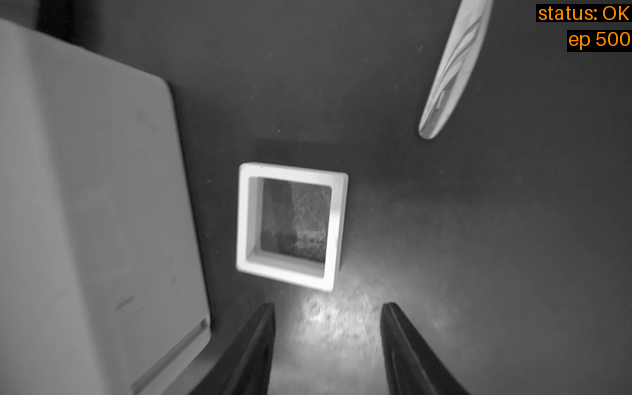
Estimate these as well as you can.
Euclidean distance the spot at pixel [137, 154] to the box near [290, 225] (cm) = 10.5
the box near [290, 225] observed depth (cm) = 16.3
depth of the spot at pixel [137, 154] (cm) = 13.6
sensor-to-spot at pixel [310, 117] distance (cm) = 15.0
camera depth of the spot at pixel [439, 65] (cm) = 12.9
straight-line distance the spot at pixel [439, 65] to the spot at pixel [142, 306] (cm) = 21.9
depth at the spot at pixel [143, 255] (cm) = 13.3
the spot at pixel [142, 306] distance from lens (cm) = 13.1
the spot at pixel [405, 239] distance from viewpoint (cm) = 14.5
